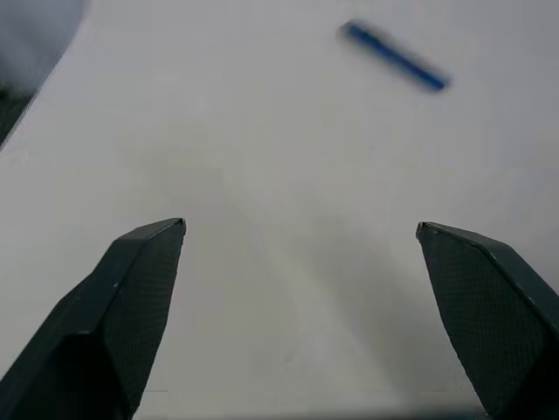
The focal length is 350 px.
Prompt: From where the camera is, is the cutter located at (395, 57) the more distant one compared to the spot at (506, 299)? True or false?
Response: true

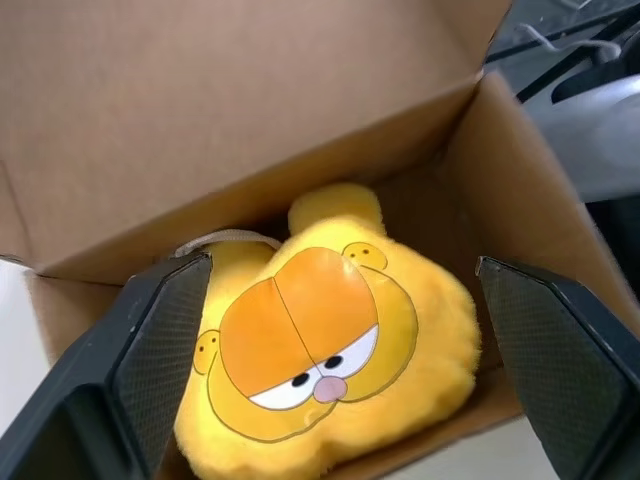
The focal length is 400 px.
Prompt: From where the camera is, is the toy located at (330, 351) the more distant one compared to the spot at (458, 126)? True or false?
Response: false

